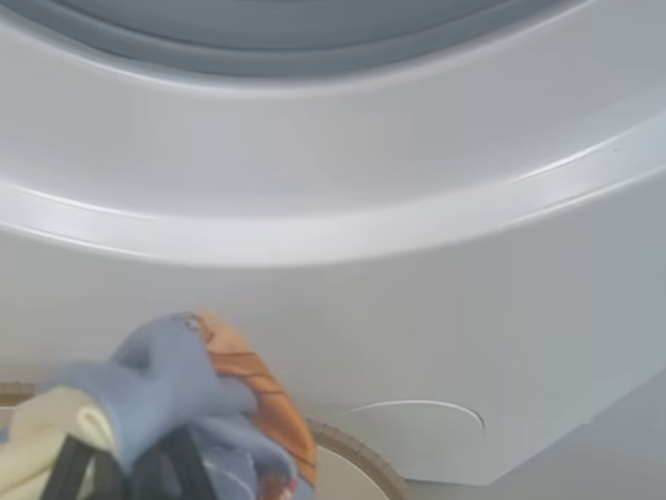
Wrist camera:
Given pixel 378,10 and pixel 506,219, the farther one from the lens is pixel 506,219.
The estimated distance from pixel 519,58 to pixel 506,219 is 64 millimeters.
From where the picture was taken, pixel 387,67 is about 250 millimeters away.
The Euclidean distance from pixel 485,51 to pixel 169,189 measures 123 millimeters.
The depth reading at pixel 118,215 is 266 millimeters.
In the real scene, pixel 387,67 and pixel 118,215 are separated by 115 millimeters, point to point.
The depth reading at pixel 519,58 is 262 millimeters.
